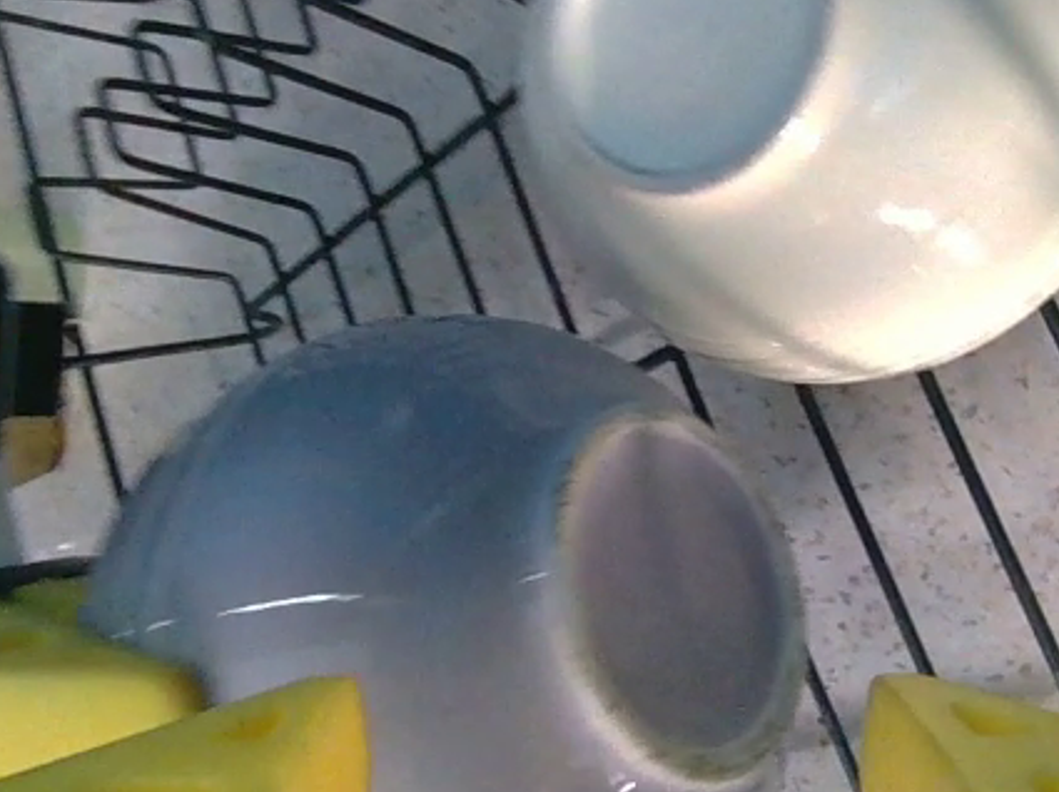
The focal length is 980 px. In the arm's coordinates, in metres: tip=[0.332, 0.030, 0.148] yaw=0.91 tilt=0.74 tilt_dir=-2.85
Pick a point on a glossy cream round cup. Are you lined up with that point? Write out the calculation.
Glossy cream round cup: at (845, 80)
Going straight down, the gripper lands at: (1010, 492)
Error right in the image ≈ 0.001 m
Error up in the image ≈ 0.070 m
Image right, in the arm's axes = (cos(yaw), sin(yaw)) = (cos(0.91), sin(0.91)) = (0.614, 0.790)
Image up, in the arm's axes = (-sin(yaw), cos(yaw)) = (-0.790, 0.614)
Move = error right * image right + error up * image up = 0.001 * (0.614, 0.790) + 0.070 * (-0.790, 0.614) = (-0.055, 0.044) m
New position = tip + move = (0.332, 0.030) + (-0.055, 0.044) = (0.277, 0.074) m
Length of the move = sqrt((-0.055)^2 + 0.044^2) = 0.070 m
Lined up (within 0.02 m)? 0.070 >= 0.02, so no
